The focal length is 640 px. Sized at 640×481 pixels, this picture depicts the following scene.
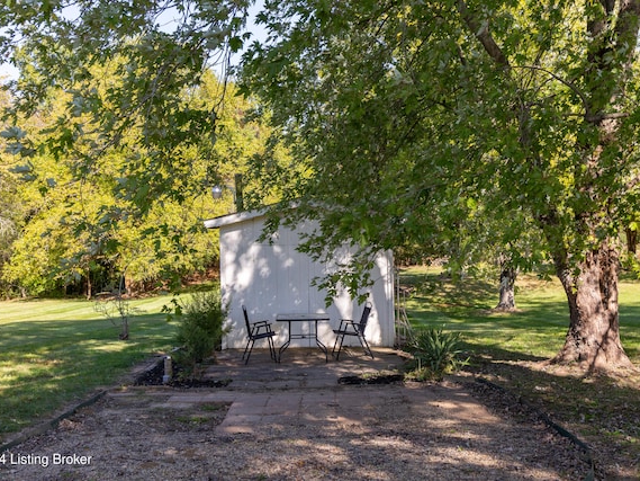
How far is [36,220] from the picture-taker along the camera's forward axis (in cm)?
2628

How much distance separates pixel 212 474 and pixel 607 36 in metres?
5.53

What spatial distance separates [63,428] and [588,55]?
6646 mm

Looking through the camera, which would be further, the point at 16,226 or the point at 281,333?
the point at 16,226

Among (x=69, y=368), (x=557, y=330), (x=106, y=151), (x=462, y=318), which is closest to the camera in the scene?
(x=106, y=151)

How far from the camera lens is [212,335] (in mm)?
10600

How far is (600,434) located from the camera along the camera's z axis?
5.87 meters

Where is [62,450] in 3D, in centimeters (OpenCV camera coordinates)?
(-214, 174, 536)

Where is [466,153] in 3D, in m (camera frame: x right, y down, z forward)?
(1.06, -0.63, 4.67)

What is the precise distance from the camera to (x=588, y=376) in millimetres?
8394

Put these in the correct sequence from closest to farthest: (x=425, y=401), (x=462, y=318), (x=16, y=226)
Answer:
(x=425, y=401)
(x=462, y=318)
(x=16, y=226)

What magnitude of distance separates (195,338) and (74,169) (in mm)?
5869

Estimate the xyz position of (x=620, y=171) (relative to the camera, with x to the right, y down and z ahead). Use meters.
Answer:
(2.76, -0.63, 5.88)

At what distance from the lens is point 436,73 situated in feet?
19.2

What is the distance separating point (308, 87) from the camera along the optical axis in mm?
7572

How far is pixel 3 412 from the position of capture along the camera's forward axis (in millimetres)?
6804

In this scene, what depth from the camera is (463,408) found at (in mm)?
6793

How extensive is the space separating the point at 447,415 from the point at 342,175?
2777mm

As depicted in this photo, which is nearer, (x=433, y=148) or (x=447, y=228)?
(x=447, y=228)

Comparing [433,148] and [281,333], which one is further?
[281,333]

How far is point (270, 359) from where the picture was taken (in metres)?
10.8

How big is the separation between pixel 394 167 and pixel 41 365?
7526 mm

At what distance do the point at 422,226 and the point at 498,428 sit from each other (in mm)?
2580
